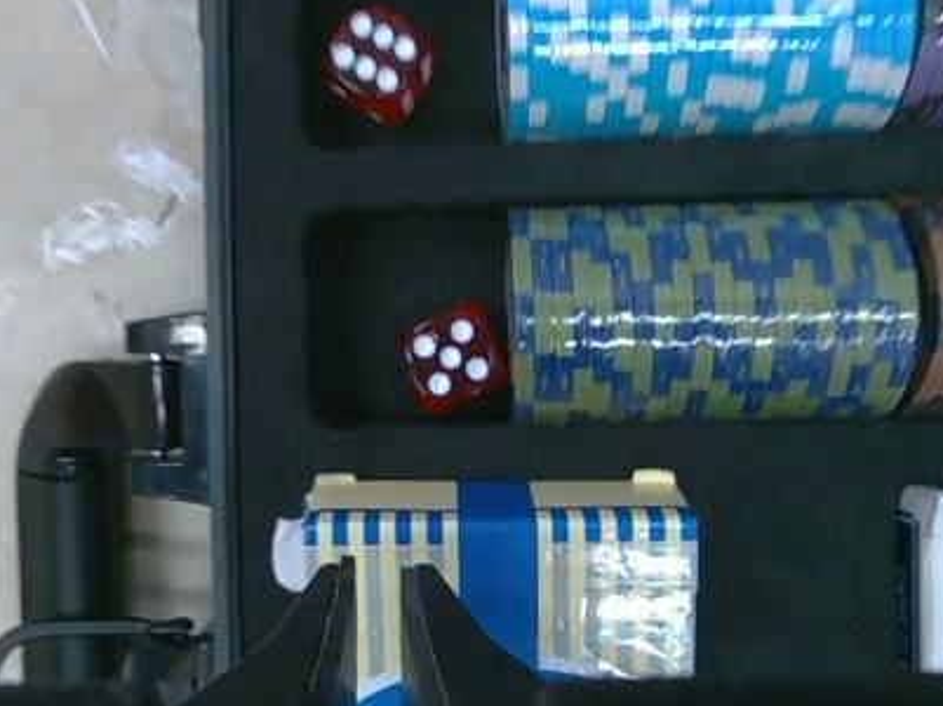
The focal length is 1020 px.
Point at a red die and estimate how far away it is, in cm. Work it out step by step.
Location: (379, 45)
Edges: (334, 32), (422, 91)
Size in the image = sqrt((422 - 334)**2 + (91 - 32)**2) = 106 px
Real size ~ 2.0 cm
Distance from the camera = focal length * real size / size in the image = 1020 * 2.0 / 106 = 19.2 cm
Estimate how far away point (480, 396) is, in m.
0.197
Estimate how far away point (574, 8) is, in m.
0.170
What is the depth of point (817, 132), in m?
0.184
